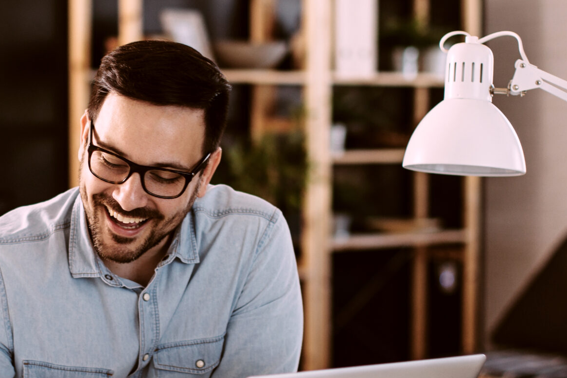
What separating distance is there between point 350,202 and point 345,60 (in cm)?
63

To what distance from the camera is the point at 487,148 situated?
1.68 meters

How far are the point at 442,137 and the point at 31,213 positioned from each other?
2.17 ft

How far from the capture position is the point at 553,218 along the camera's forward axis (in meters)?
6.32

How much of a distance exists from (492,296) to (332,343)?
1.04 metres

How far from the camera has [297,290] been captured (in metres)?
2.15

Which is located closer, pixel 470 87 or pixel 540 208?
pixel 470 87

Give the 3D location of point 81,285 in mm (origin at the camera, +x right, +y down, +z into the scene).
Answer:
(-302, 145, 1908)

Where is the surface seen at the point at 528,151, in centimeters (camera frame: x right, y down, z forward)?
(118, -18, 642)

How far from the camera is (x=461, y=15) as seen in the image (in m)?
6.47

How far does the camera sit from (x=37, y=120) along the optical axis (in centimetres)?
458

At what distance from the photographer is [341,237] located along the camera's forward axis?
5.51 metres

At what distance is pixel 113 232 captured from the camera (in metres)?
1.87

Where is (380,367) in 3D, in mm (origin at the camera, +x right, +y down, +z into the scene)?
(111, 206, 1500)

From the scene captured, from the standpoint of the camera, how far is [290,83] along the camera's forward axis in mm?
5547

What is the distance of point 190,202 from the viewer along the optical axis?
1942mm

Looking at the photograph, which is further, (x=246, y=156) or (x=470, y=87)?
(x=246, y=156)

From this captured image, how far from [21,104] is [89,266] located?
8.97ft

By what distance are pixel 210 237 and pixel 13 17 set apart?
270 centimetres

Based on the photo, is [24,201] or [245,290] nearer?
[245,290]

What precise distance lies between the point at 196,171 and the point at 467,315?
14.5 ft

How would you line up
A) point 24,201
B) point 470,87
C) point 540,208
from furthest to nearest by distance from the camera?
point 540,208, point 24,201, point 470,87

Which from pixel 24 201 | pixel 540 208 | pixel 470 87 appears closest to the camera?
pixel 470 87
